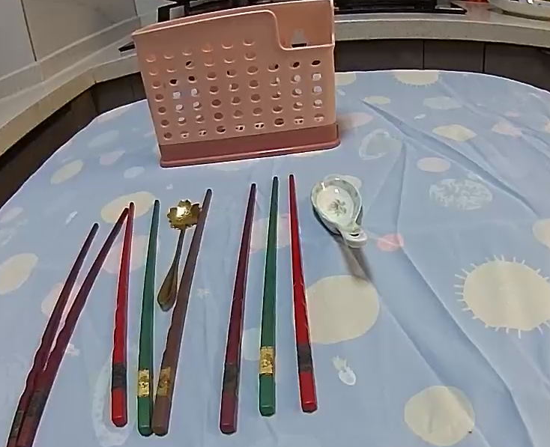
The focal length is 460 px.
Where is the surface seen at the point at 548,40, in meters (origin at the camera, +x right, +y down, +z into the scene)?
(0.495, -0.392, 0.745)

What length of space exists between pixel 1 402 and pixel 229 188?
251mm

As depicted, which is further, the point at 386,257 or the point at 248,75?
the point at 248,75

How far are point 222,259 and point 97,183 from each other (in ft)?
0.761

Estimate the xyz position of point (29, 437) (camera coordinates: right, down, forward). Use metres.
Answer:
(-0.143, 0.107, 0.215)

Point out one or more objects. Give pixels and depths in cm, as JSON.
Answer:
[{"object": "gold spoon", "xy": [174, 254], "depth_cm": 33.4}, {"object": "pink perforated utensil holder", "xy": [241, 86], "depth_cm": 42.1}, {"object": "white ceramic spoon", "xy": [342, 210], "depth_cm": 34.3}, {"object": "blue tablecloth", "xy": [503, 359], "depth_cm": 20.9}]

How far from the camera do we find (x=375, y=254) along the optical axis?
298 millimetres

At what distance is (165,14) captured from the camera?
1071mm

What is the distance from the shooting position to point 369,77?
0.630 m

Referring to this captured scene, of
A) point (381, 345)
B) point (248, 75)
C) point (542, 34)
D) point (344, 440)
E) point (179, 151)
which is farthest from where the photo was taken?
point (542, 34)

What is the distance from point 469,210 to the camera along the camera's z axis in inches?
12.91

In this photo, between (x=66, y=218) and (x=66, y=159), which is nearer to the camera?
(x=66, y=218)

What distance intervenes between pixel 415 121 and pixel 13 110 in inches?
27.43

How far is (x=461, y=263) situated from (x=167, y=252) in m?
0.207

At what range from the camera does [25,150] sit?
72.1 cm

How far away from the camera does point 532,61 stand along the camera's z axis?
786 mm

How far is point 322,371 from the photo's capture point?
225mm

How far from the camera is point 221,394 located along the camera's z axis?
22.2 centimetres
